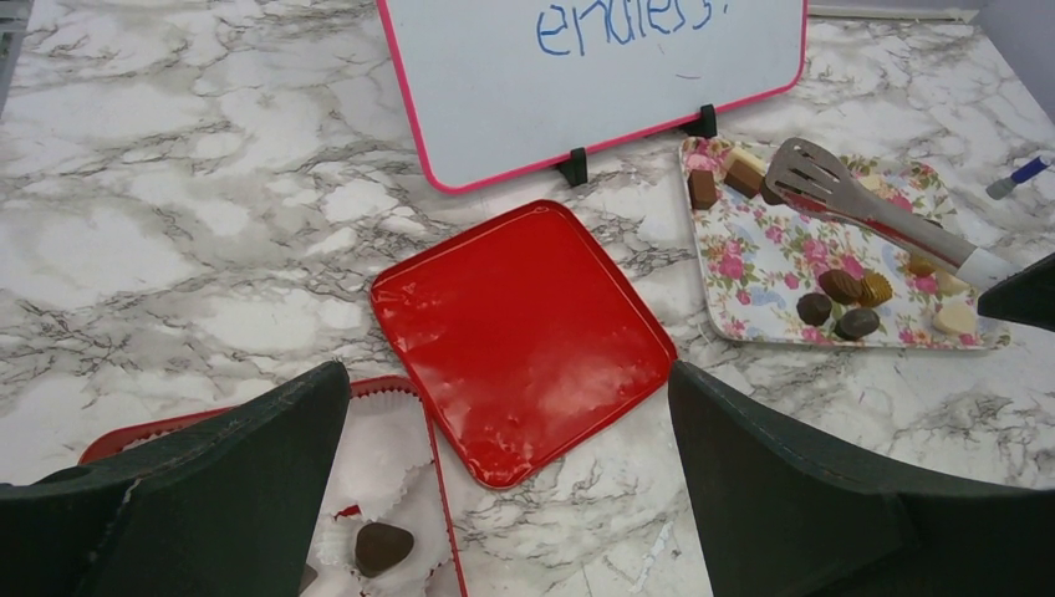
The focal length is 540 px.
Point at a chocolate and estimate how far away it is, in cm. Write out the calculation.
Pixel: (382, 540)
Edge pixels: (367, 525), (393, 565)
Apparent span = sqrt((393 - 367)^2 + (565 - 525)^2) = 48 px
Real span: about 2.8 cm
Depth = focal length * real span / apparent span = 540 * 2.8 / 48 = 31.5 cm
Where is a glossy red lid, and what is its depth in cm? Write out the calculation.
Pixel: (533, 345)
Edge pixels: (458, 235), (588, 435)
Apparent span = sqrt((588 - 458)^2 + (435 - 235)^2) = 239 px
Real span: about 18.6 cm
Depth = focal length * real span / apparent span = 540 * 18.6 / 239 = 42.0 cm
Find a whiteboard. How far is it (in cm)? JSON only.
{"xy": [540, 77], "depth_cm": 43.4}
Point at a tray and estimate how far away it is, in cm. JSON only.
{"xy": [766, 248], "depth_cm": 49.2}
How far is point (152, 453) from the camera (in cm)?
8.4
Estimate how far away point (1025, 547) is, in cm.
4.7
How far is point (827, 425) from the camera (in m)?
0.429
